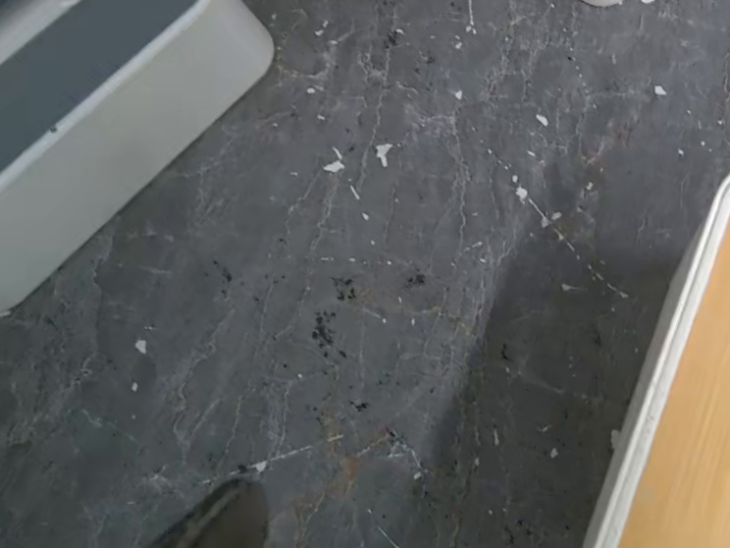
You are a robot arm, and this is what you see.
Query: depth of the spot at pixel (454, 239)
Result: about 32.0 centimetres
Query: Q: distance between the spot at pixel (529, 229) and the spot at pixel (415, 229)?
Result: about 5.5 centimetres
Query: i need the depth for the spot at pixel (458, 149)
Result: about 32.8 centimetres
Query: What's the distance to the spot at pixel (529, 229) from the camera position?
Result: about 30.8 centimetres
